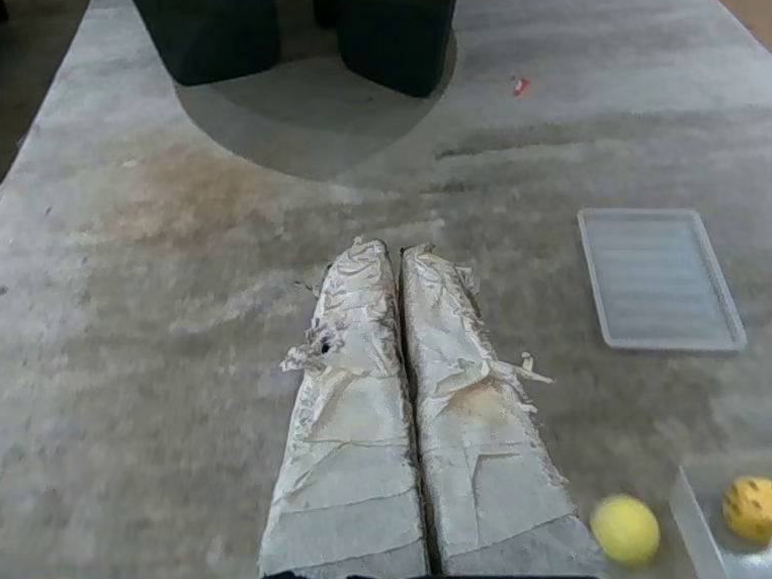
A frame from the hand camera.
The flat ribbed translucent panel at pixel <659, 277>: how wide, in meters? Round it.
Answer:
0.19 m.
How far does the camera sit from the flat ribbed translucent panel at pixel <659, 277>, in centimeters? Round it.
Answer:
94 cm.
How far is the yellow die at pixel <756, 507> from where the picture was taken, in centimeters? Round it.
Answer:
67 cm.
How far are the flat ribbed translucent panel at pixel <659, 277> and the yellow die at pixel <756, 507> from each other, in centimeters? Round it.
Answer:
37 cm.
